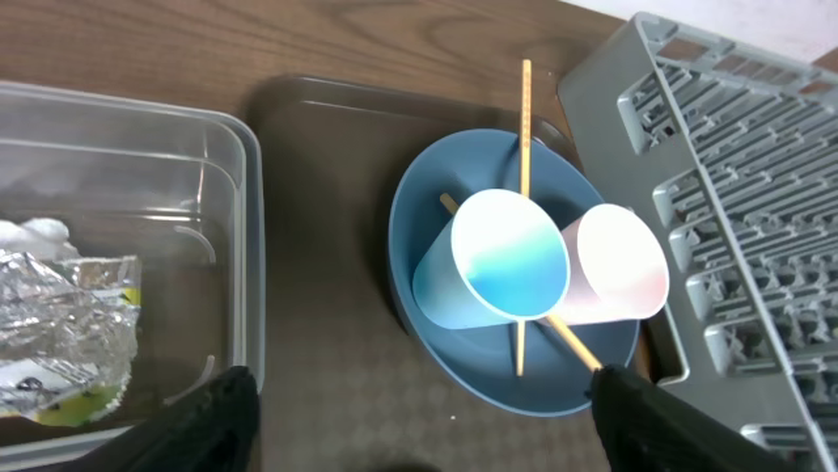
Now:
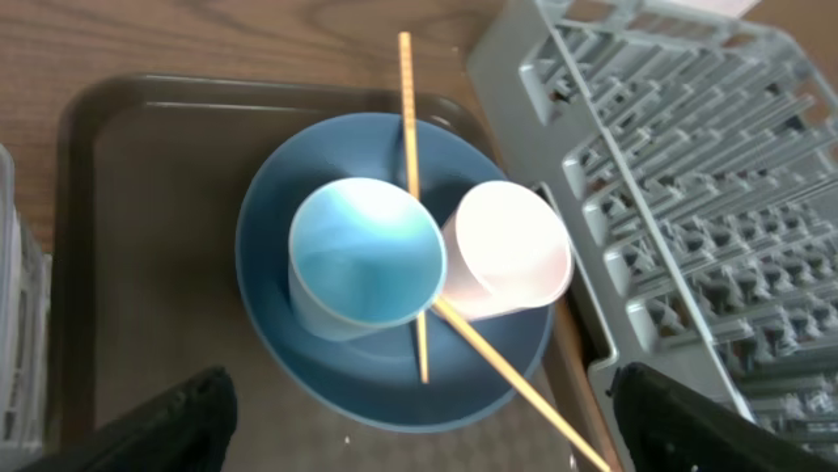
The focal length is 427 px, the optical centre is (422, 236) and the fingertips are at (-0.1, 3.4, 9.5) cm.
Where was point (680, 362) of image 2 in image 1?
[755, 386]
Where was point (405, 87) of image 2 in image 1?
[524, 109]
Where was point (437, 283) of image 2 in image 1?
[564, 288]
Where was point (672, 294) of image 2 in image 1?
[745, 324]
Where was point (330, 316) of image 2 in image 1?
[479, 305]
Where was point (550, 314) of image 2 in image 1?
[637, 328]
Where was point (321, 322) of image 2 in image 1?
[458, 309]
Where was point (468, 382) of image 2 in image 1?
[555, 380]
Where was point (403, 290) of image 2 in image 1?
[536, 291]
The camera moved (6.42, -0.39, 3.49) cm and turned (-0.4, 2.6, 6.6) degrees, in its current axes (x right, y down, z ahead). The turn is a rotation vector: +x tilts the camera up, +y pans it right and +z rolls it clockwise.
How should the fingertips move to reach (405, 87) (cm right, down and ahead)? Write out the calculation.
Same point in image 1: (524, 109)
Lens distortion: small
With the camera's turn undone = (524, 109) rotated by (0.4, -2.6, -6.6) degrees = (489, 97)
Shift in x = 489 − 405 = 84 px
Pixels from centre = 489 − 422 = 67 px
Depth = (focal length × move right − pixels from centre × move ahead) ÷ shift = (427 × 6.42 − 67 × 3.49) ÷ 84 = (2741.34 − 233.83) ÷ 84 = 2507.51 ÷ 84 = 29.9 cm
Right of the camera = (x − centre x) × depth ÷ focal length = (405 − 422) × 29.9 ÷ 427 = -1.2 cm
Down from the camera = (y − centre y) × depth ÷ focal length = (87 − 236) × 29.9 ÷ 427 = -10.4 cm
From the fingertips = (right, down, depth) − fingertips = (-1.2, -10.4, 29.9) − (-0.1, 3.4, 9.5) = (-1.1, -13.8, 20.4) cm
Between the fingers? no
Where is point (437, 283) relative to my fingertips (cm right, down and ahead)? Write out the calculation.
Same point in image 1: (564, 288)
Lens distortion: small
With the camera's turn undone = (564, 288) rotated by (0.4, -2.6, -6.6) degrees = (547, 269)
Shift in x = 547 − 437 = 110 px
Pixels from centre = 547 − 422 = 125 px
Depth = (focal length × move right − pixels from centre × move ahead) ÷ shift = (427 × 6.42 − 125 × 3.49) ÷ 110 = (2741.34 − 436.25) ÷ 110 = 2305.09 ÷ 110 = 21.0 cm
Right of the camera = (x − centre x) × depth ÷ focal length = (437 − 422) × 21.0 ÷ 427 = 0.7 cm
Down from the camera = (y − centre y) × depth ÷ focal length = (283 − 236) × 21.0 ÷ 427 = 2.3 cm
From the fingertips = (right, down, depth) − fingertips = (0.7, 2.3, 21.0) − (-0.1, 3.4, 9.5) = (0.8, -1.1, 11.5) cm
Between the fingers? no
